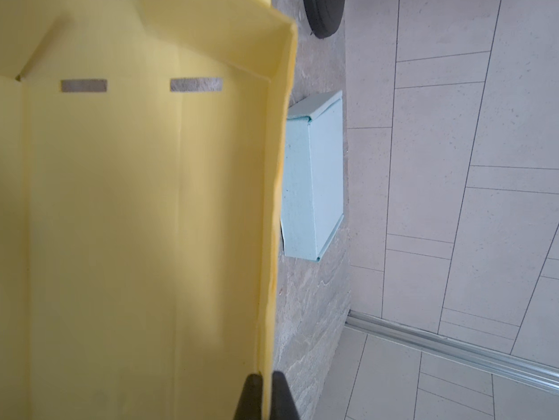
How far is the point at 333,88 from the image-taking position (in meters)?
0.454

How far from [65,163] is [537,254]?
700 millimetres

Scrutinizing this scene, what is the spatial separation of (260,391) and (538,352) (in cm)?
81.2

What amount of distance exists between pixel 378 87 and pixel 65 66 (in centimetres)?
50.0

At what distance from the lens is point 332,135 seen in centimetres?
34.1

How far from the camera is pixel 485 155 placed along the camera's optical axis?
51.8 centimetres

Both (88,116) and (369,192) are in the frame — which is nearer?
(88,116)

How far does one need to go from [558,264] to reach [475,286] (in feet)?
0.427

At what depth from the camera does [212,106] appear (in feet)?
0.377

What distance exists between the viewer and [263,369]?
3.28 inches

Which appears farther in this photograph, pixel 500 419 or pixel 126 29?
pixel 500 419

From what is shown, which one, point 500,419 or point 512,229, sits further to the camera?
point 500,419

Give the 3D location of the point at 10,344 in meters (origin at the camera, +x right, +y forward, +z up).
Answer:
(-0.125, 0.128, -0.058)

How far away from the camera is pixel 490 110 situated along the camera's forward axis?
48.6 cm

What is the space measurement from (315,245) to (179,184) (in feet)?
0.772

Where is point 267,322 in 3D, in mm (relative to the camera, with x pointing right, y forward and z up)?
(-4, 86, -31)

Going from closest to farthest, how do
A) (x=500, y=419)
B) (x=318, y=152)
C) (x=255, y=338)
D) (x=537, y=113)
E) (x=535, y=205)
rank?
(x=255, y=338)
(x=318, y=152)
(x=537, y=113)
(x=535, y=205)
(x=500, y=419)

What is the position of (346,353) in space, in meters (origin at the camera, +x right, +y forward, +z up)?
(0.159, 0.738, -0.328)

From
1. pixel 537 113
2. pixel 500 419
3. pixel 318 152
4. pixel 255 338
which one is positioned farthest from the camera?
pixel 500 419

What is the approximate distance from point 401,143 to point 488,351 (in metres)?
0.488

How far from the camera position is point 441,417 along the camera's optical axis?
61.4 centimetres

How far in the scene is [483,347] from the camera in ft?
2.284

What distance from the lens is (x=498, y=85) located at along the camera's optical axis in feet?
1.538
